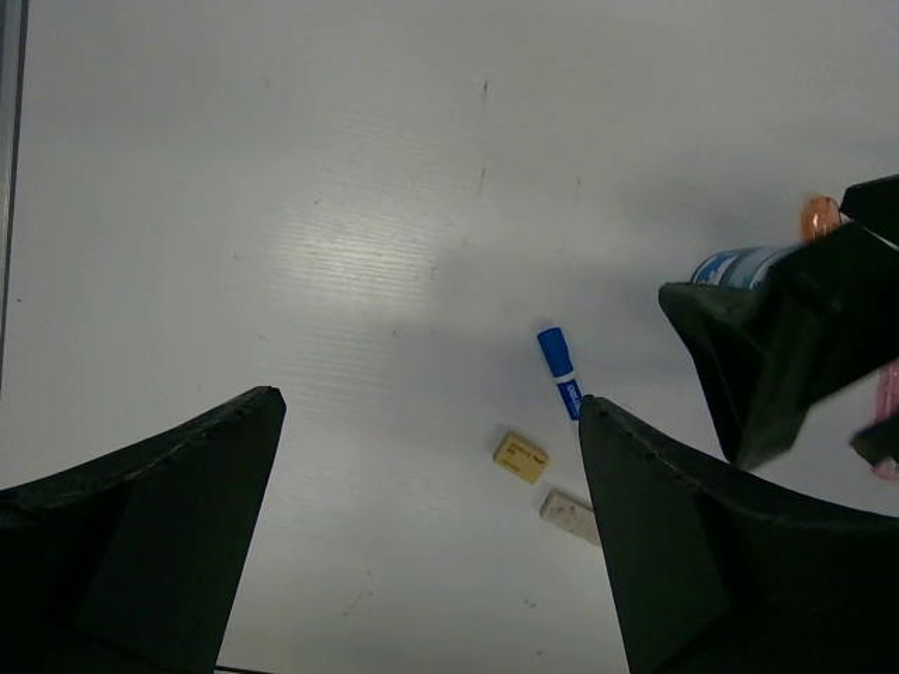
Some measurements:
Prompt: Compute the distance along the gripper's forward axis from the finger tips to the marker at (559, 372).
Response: about 13.7 cm

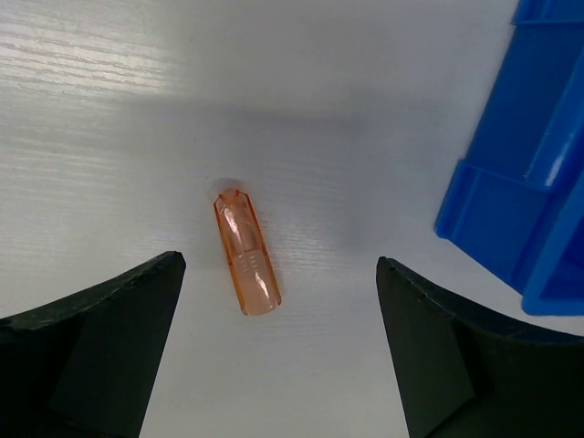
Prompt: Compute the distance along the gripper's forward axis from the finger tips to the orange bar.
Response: about 3.7 cm

